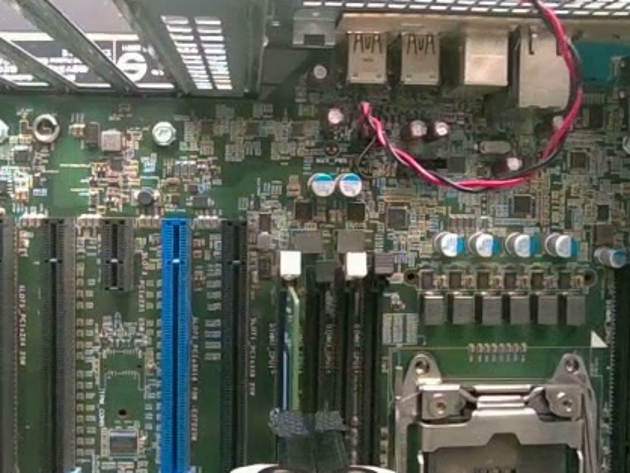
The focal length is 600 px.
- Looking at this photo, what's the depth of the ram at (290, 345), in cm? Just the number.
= 19
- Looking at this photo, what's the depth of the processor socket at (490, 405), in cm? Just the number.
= 22
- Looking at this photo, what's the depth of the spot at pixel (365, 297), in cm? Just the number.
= 21
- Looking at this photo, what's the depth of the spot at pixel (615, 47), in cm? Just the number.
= 21
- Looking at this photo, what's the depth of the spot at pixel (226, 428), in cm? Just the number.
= 21
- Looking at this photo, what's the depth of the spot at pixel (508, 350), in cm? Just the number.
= 23
